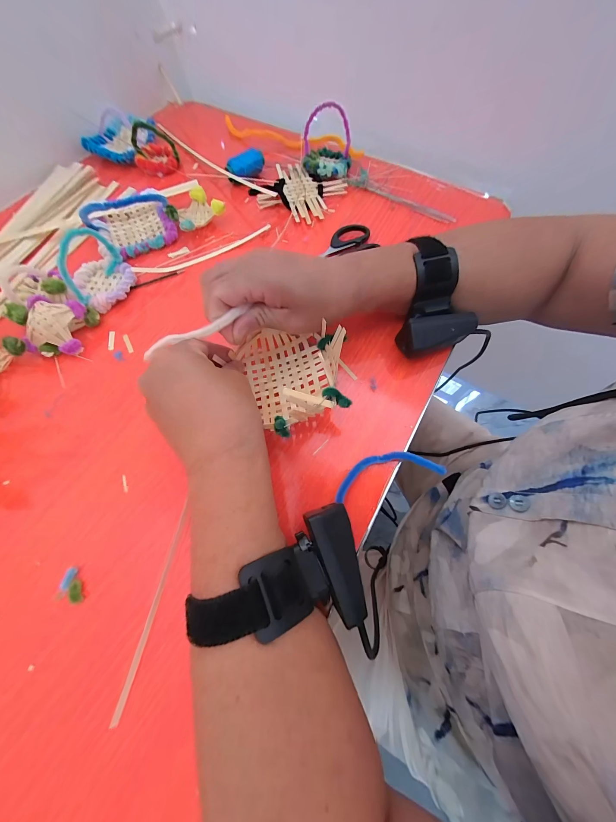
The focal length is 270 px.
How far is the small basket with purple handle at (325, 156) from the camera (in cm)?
36.8
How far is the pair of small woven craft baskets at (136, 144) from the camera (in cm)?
39.3
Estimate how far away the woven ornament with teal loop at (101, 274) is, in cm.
28.6
